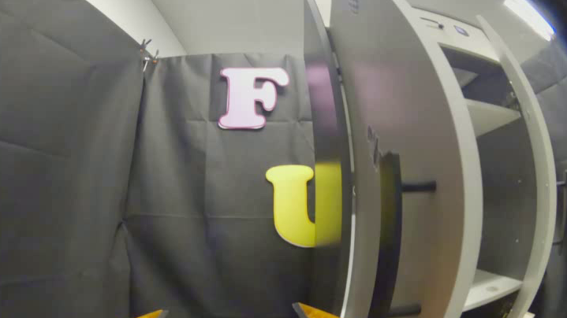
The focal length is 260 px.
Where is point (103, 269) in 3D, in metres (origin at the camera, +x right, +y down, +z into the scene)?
(-0.566, 0.404, 0.585)

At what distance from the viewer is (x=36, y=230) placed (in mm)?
381

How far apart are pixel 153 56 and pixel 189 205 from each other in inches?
36.24

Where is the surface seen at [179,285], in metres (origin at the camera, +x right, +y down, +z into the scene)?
(-0.343, 0.499, 0.715)

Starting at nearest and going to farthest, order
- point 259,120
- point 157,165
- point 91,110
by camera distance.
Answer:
point 91,110 < point 157,165 < point 259,120

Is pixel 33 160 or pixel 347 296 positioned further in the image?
pixel 33 160

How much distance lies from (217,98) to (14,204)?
84.7 centimetres

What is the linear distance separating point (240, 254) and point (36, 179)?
0.697 meters

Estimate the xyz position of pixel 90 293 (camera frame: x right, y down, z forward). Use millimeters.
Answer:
(-569, 464, 493)

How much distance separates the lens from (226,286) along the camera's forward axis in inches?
29.55

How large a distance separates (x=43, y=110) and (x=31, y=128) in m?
0.079

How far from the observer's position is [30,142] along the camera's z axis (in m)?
0.405

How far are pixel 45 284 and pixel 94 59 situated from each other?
0.876m

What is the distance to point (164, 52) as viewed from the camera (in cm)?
186.4

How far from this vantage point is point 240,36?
2346 mm

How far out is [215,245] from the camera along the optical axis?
2.570ft

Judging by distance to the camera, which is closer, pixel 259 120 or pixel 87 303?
pixel 87 303

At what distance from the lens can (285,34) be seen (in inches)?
91.52

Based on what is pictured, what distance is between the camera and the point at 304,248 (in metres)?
0.823

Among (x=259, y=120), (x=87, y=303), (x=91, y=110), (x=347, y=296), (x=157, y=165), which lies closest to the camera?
(x=347, y=296)

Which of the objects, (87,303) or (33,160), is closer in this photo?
(33,160)

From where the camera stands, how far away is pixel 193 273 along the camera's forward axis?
2.423 ft

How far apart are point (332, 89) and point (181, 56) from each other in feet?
3.050
